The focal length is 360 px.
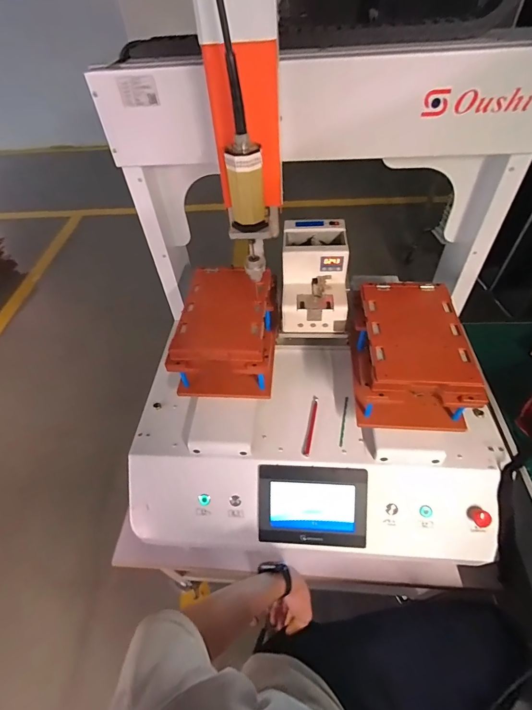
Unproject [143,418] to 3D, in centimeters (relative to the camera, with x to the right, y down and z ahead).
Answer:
(-25.6, 13.2, 74.6)

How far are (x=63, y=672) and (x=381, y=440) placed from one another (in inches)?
50.51

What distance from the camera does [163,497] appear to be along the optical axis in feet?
2.256

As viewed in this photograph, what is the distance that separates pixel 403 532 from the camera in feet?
2.078

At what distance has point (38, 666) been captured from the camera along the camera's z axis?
1.107 m

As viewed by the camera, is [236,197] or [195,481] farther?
[195,481]

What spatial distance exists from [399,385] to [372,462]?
0.169 meters

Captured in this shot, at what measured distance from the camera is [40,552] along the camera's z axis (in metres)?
1.277

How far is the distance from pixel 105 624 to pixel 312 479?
42.32 inches

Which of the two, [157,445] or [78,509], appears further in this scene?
[78,509]

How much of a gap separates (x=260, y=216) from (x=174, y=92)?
0.220 m

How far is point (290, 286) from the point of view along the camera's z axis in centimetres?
73.0

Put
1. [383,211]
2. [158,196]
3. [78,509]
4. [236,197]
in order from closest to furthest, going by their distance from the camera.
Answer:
[236,197]
[158,196]
[78,509]
[383,211]

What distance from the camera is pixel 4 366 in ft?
5.977

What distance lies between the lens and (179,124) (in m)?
0.570

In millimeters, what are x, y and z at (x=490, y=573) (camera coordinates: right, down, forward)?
(409, 397, 647)

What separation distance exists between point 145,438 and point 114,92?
1.945ft

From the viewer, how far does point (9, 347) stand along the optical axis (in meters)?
1.865

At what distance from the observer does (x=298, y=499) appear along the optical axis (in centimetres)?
71.7

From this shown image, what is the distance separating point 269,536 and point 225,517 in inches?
3.47

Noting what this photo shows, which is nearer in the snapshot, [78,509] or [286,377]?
[286,377]

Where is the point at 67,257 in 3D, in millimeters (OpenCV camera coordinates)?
(-1157, -568, 2080)

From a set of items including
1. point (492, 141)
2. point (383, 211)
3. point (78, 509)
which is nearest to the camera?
point (492, 141)
